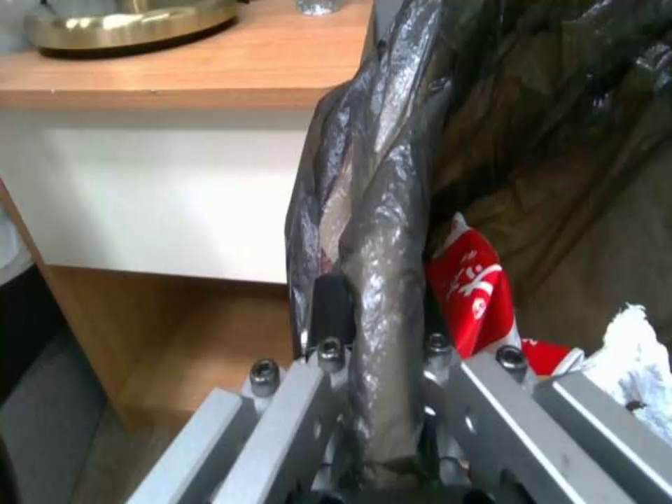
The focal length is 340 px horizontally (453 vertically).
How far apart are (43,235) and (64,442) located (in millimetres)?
228

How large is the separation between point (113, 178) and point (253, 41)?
0.536 ft

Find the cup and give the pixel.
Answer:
(472,294)

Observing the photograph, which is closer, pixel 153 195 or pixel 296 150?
pixel 296 150

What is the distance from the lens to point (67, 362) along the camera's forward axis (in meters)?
0.47

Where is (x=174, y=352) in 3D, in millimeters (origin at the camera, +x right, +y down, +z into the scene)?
(-273, 124, 582)

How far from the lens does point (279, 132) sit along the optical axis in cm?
26.1

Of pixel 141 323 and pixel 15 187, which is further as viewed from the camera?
pixel 141 323

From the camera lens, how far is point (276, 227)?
31.6 centimetres

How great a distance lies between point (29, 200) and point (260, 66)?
0.900 feet

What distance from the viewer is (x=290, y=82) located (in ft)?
0.79

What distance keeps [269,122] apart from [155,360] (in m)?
0.45

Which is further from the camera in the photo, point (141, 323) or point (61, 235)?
point (141, 323)

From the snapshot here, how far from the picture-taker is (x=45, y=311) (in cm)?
42.3

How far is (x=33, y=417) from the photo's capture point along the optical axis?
0.40m

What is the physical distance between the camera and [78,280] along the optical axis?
44.1 cm

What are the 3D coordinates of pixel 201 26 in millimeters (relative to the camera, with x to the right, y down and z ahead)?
(-133, -172, 339)

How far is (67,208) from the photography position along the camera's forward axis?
13.58 inches
